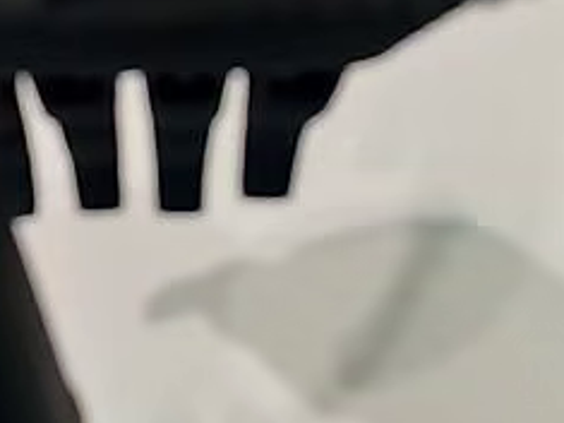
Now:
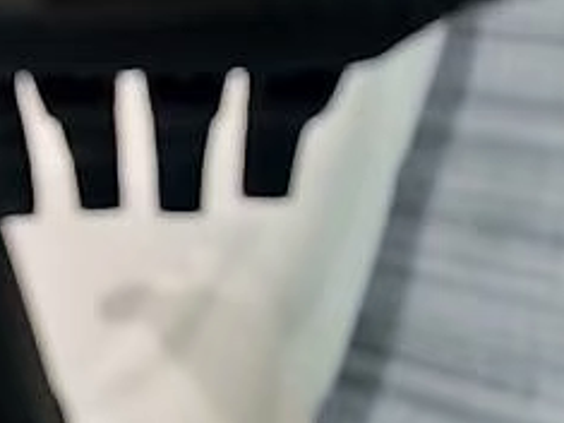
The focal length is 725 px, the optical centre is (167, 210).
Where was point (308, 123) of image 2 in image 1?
on the gripper
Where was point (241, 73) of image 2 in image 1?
on the gripper
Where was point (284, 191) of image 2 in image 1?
on the gripper
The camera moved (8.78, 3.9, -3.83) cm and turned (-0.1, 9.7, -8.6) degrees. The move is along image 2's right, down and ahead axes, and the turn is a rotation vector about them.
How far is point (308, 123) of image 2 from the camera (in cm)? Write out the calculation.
Match in image 1: it moves with the camera, so can't triangulate
Estimated depth: about 10.7 cm
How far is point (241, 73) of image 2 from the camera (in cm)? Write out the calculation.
Match in image 1: it moves with the camera, so can't triangulate
Estimated depth: about 8.5 cm
